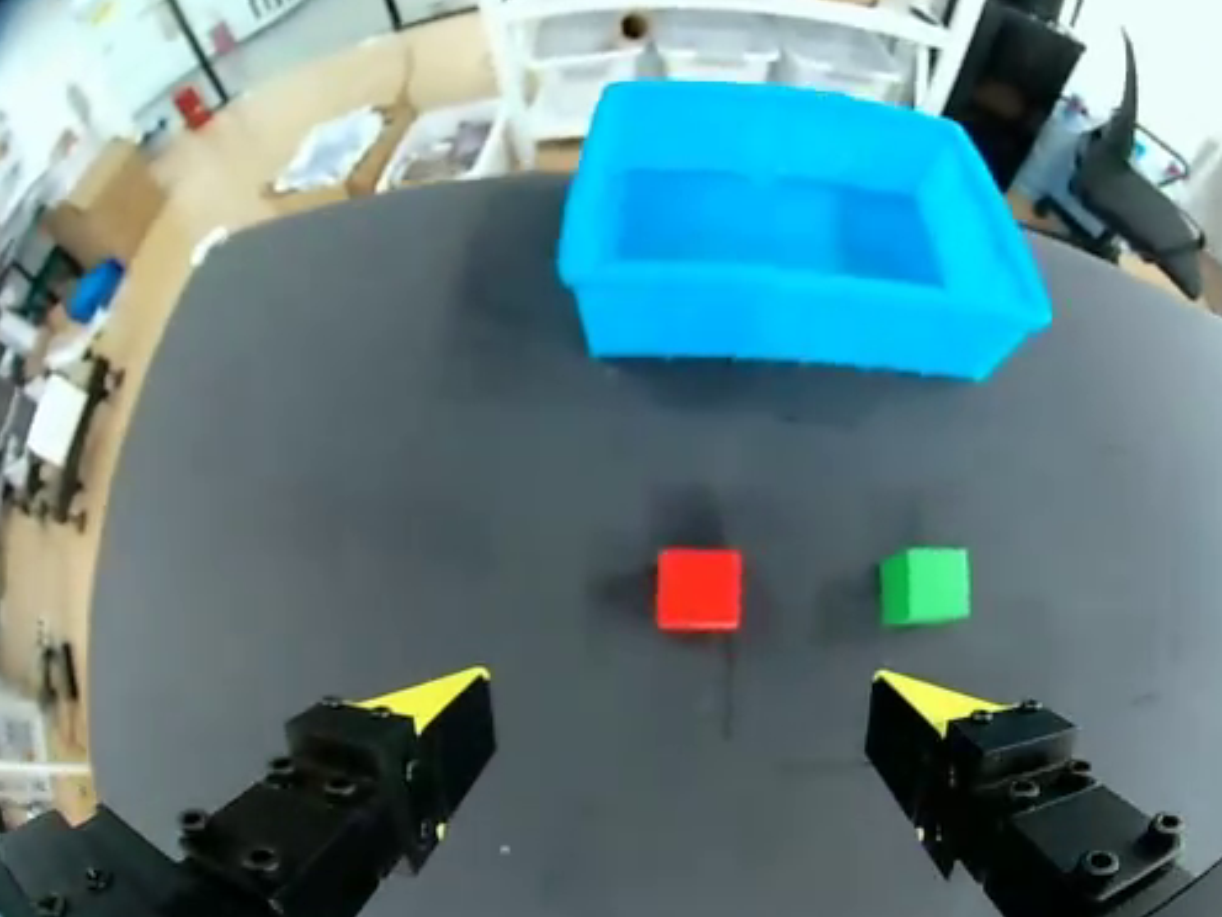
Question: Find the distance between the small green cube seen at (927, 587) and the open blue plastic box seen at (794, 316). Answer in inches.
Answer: Close to 5.2 in.

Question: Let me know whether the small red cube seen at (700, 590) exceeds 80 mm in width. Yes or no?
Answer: No.

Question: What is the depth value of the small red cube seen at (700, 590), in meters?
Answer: About 0.196 m.

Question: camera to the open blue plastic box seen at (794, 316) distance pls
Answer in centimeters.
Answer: Depth: 22.1 cm.

